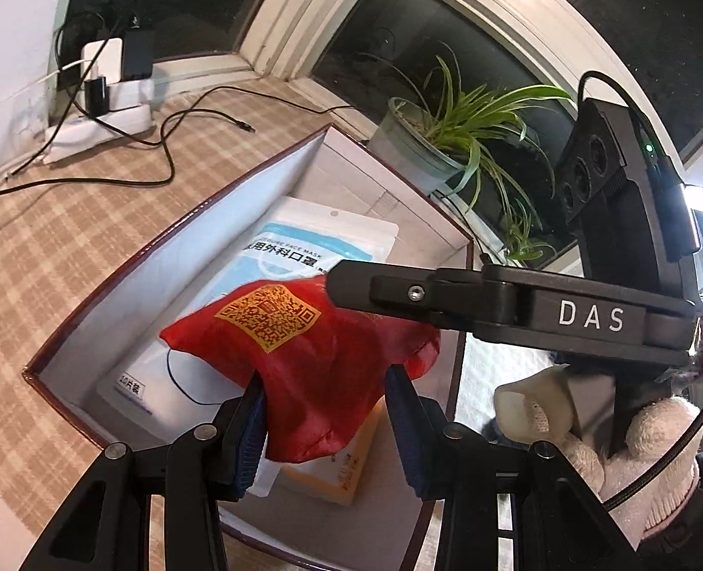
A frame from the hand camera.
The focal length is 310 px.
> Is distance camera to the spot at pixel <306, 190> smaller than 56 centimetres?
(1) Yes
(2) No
1
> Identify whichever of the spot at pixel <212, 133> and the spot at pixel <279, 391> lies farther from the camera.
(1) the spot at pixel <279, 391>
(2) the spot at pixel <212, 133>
2
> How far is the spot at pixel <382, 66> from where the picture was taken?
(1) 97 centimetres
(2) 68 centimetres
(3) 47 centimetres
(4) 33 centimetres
3
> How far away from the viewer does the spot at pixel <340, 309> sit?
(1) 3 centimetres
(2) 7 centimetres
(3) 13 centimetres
3
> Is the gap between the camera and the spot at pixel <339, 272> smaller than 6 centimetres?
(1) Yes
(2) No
2
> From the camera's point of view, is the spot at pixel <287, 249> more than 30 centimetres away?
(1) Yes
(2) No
2
